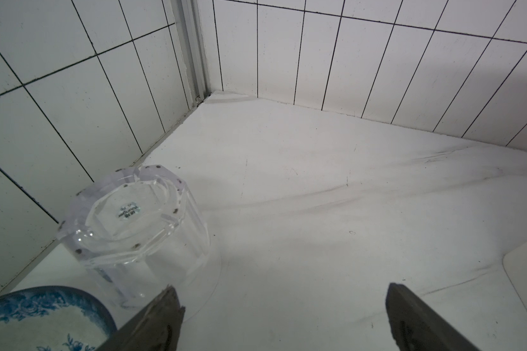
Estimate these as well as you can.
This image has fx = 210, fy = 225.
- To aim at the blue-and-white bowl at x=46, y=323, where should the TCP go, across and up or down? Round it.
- 16 cm to the left, 6 cm down.
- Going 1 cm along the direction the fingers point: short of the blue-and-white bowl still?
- Yes.
